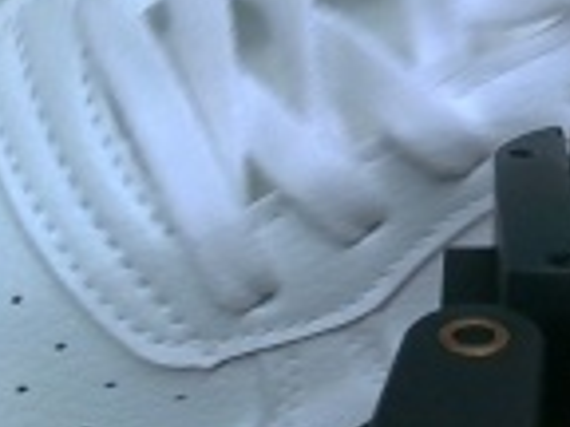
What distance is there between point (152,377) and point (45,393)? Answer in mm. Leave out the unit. 16
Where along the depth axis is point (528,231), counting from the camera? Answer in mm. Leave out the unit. 83
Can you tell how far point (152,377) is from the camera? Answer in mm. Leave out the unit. 147
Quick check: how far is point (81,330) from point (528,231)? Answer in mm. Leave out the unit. 87
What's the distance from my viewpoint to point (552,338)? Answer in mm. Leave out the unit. 77
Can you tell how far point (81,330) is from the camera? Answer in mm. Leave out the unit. 148
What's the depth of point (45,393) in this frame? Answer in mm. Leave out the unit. 148
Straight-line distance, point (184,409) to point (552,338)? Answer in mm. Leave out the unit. 83
